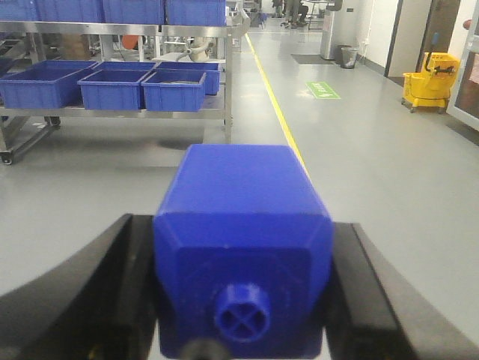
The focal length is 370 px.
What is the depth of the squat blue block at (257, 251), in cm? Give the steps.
Real size: about 4.2 cm
Opposite edges: (154, 251), (331, 251)
Apparent size = 331 - 154 = 177 px
Distance from the camera = focal length * real size / apparent size = 370 * 4.2 / 177 = 8.8 cm
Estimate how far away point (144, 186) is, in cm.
214.0
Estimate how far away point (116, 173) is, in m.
2.278
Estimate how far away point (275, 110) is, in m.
3.454
